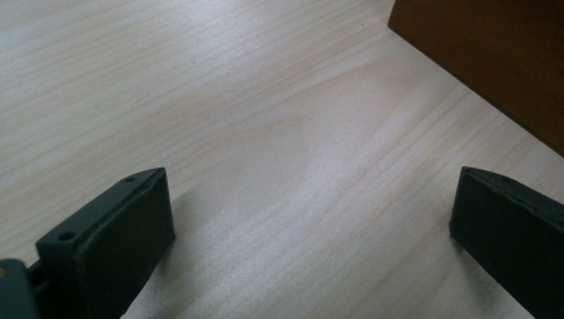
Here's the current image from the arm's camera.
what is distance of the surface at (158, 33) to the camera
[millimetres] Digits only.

144

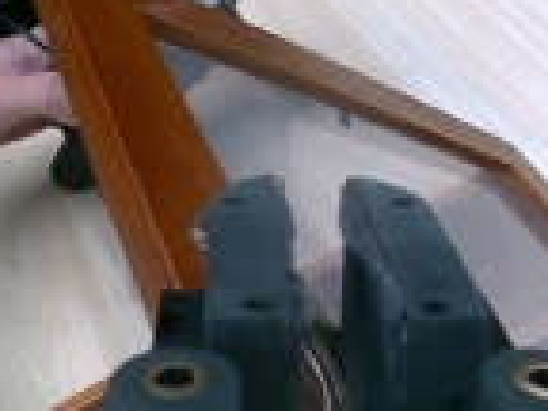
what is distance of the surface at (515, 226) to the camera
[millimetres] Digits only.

322

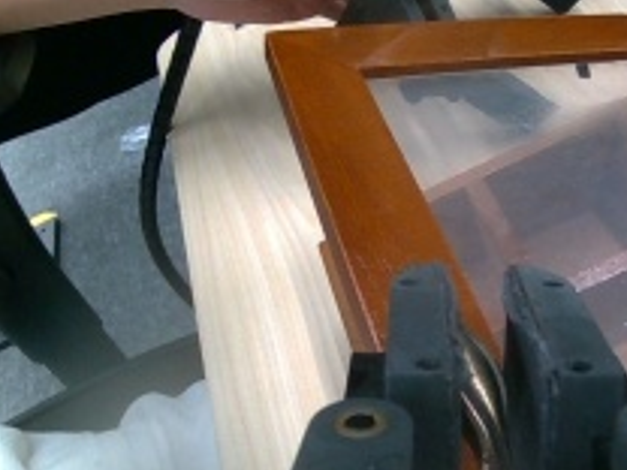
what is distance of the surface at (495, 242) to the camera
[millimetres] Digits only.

184

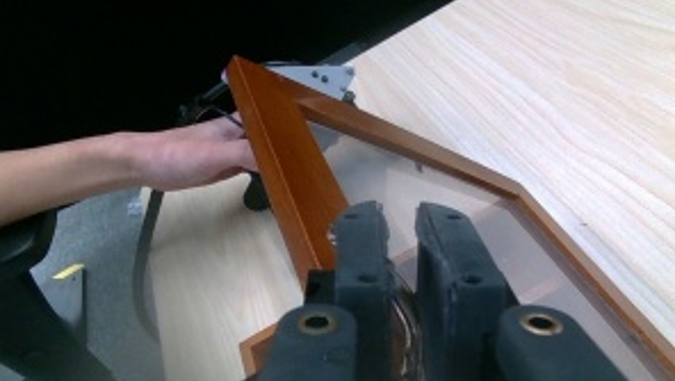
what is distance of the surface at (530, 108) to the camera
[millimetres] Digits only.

423

